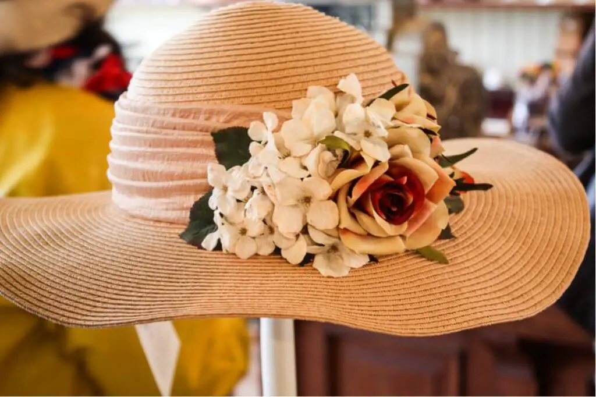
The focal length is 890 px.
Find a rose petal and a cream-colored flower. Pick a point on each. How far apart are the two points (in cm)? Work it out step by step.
Rose petal: at (372, 244), depth ≈ 54.8 cm
Cream-colored flower: at (304, 205), depth ≈ 54.8 cm
Gap in the image plane ≈ 4.8 cm
Depth gap = 54.8 − 54.8 = 0.0 cm
Distance = √(gap in the image plane² + depth gap²) = √(4.8² + 0.0²) = 4.8 cm
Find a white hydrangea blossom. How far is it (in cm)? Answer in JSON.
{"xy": [297, 179], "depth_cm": 53.8}
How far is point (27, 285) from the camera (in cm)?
54.4
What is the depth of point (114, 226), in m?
0.61
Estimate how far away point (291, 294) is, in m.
0.53
